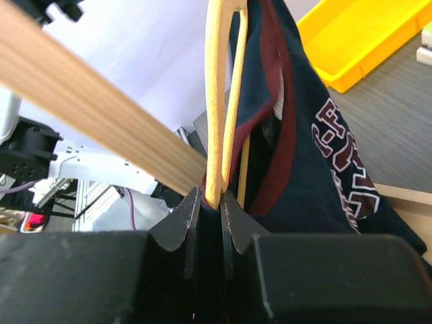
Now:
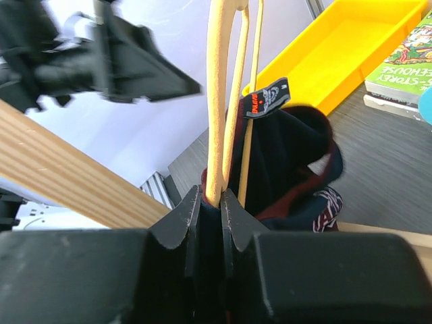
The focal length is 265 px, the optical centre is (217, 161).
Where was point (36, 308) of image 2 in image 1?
on the gripper
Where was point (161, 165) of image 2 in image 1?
[186, 119]
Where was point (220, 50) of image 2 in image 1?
moved
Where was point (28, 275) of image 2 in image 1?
on the gripper
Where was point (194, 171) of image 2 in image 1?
hidden
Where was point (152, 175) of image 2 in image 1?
[177, 130]
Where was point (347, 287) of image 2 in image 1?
on the gripper
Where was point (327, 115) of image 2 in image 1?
[368, 72]
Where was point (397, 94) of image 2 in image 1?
out of view
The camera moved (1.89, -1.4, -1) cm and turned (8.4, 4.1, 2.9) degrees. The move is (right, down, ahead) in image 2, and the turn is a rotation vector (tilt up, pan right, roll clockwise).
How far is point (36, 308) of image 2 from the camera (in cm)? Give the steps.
Same point in image 1: it moves with the camera, so can't triangulate
Depth: about 2.9 cm
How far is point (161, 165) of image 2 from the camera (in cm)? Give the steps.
Same point in image 1: (186, 119)
Lens distortion: small
Without the rotation = (186, 119) rotated by (-8.4, -4.1, -2.9) degrees = (166, 160)
Disparity in x = 166 - 161 = 5 px, too small to triangulate
Depth: about 87.6 cm
